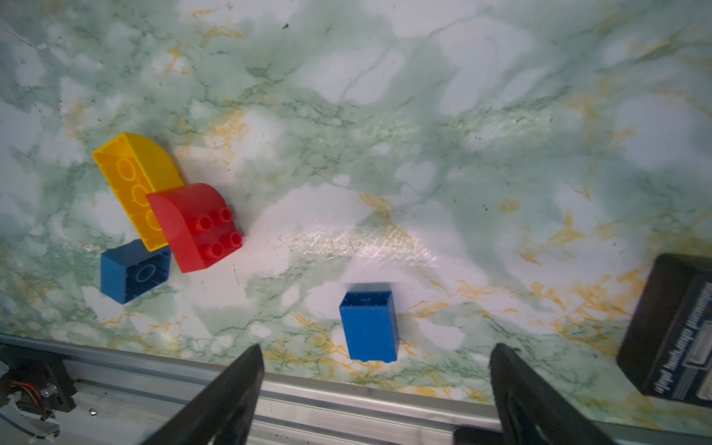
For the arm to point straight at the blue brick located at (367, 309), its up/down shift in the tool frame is 1 inch down.
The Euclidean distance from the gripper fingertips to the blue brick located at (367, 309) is 2 inches.
